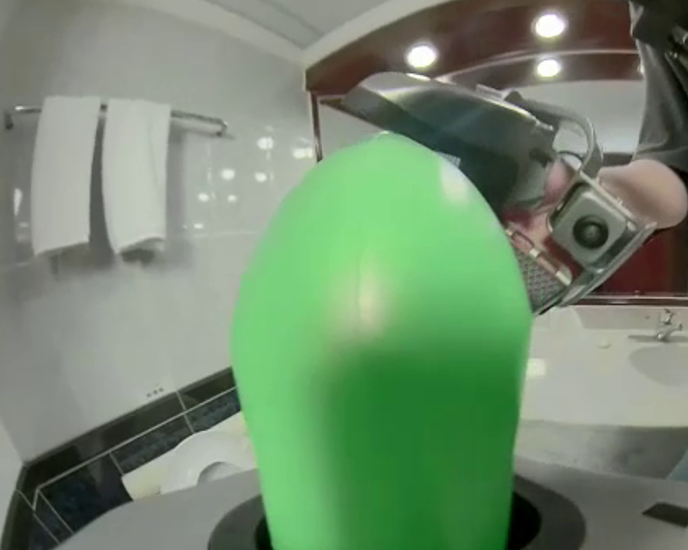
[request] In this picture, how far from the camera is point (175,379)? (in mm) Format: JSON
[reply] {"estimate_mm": 592}
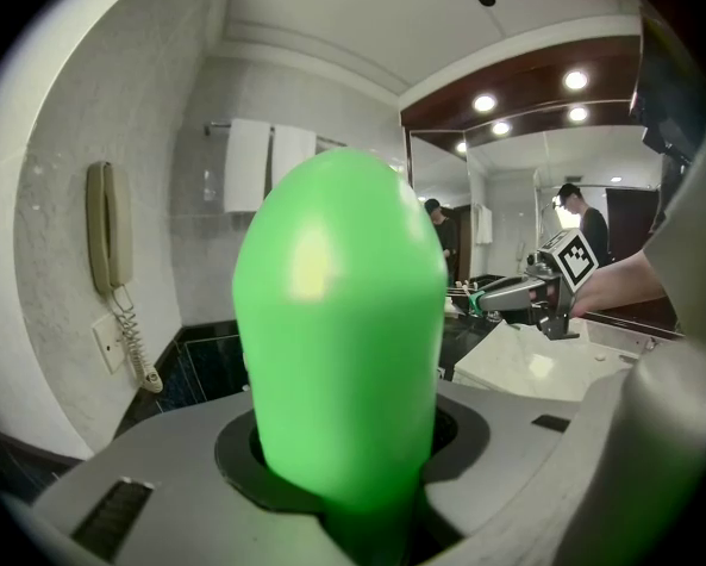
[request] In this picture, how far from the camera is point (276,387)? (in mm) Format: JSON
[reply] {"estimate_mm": 51}
